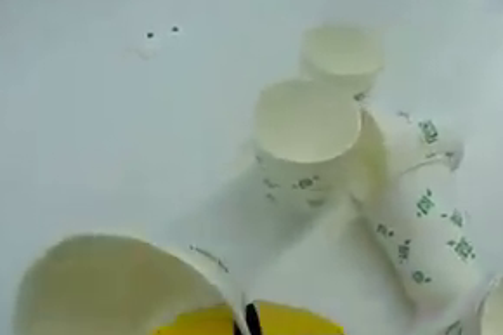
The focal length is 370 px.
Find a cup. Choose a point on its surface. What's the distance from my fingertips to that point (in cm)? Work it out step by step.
Where the fingertips would meet: at (233, 272), depth: about 12.4 cm
Cup: at (307, 127), depth: about 22.6 cm
Ahead = object depth - fingertip depth = 22.6 - 12.4 = 10.2 cm
Right of the fingertips: about 4.5 cm
Down from the fingertips: about -5.3 cm
Straight-line distance = sqrt(ahead^2 + right^2 + down^2) = sqrt(10.2^2 + 4.5^2 + (-5.3)^2) = 12.3 cm
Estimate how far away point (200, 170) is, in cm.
30.8
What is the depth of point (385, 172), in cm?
22.4
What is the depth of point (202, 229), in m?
0.271
